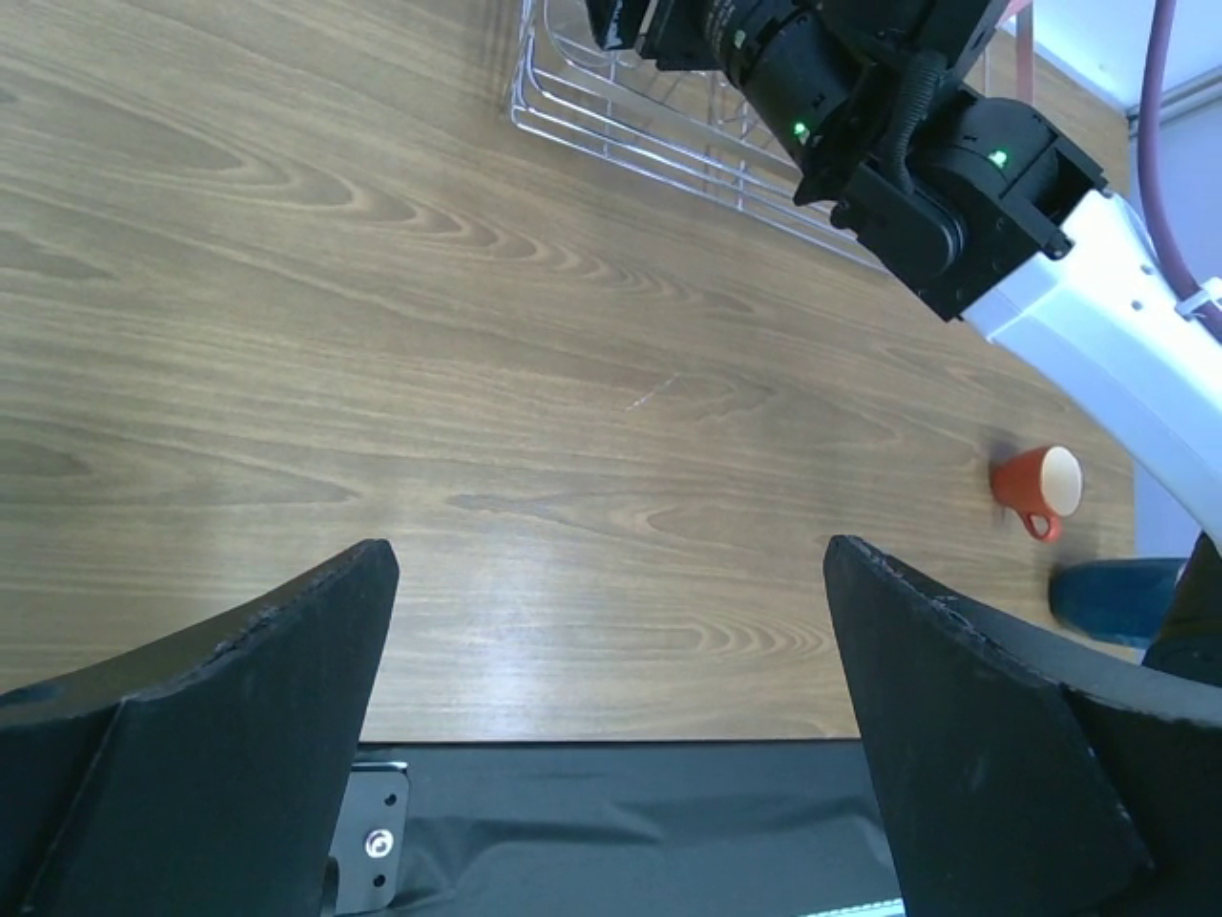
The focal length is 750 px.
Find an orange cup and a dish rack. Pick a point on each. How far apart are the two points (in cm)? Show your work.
Orange cup: pixel (1037, 482), depth ≈ 63.7 cm
Dish rack: pixel (680, 128), depth ≈ 53.7 cm
Gap across the image ≈ 40.8 cm
Depth gap = 63.7 − 53.7 = 10.0 cm
Straight-line distance = √(gap across the image² + depth gap²) = √(40.8² + 10.0²) = 42.0 cm
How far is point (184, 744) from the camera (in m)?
0.08
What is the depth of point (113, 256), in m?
0.36
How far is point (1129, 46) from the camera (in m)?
0.82
